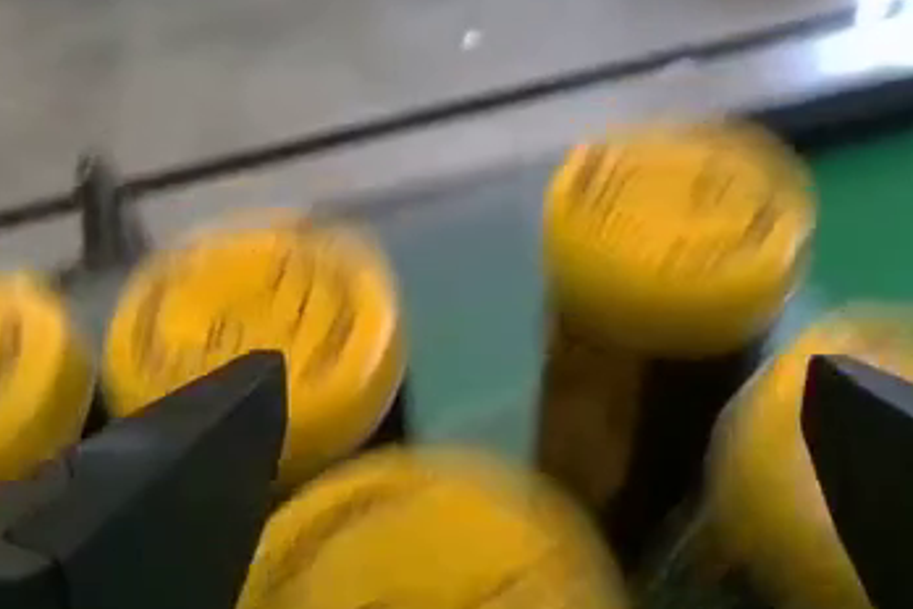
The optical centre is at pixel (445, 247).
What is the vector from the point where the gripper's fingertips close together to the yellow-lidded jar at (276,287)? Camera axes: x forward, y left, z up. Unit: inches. (1.4, 1.5, 0.5)
